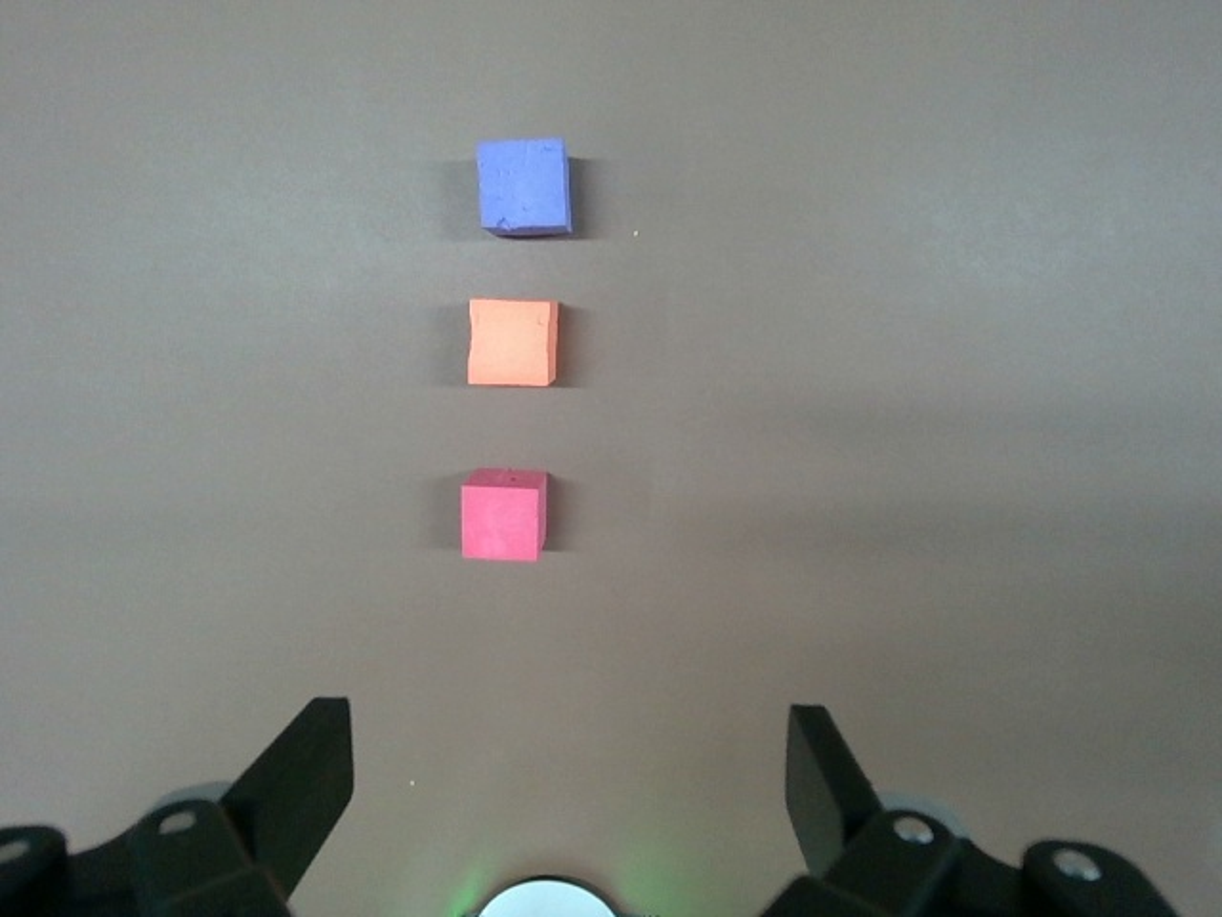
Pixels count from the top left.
Measured from the camera, the purple-blue cube at (524, 186) is 522 millimeters away.
To fit around the purple-blue cube at (524, 186), the fingers should spread 65 millimeters.
Between the orange block at (512, 342) and the red-pink cube at (505, 516), the distance is 133 millimeters.
